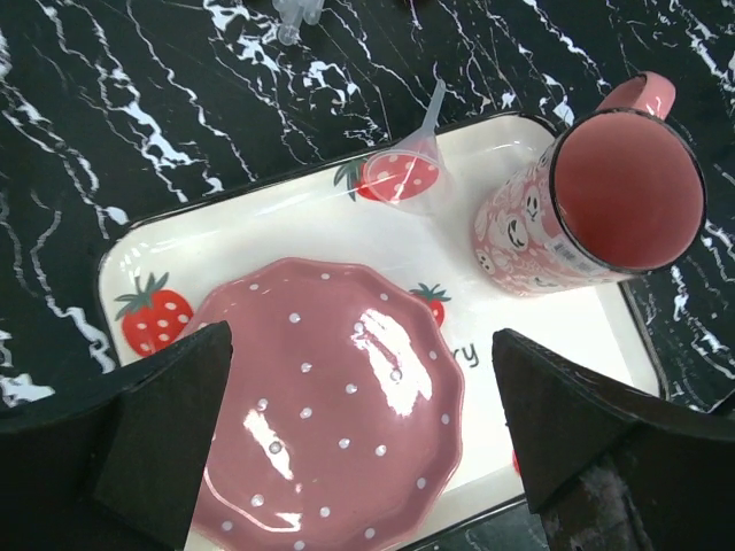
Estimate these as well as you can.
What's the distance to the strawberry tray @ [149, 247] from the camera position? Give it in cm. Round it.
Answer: 30 centimeters
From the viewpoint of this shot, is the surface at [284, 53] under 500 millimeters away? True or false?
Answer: True
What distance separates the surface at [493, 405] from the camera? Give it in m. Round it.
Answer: 0.32 meters
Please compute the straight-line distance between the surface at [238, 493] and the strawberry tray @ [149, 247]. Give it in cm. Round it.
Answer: 17 centimeters
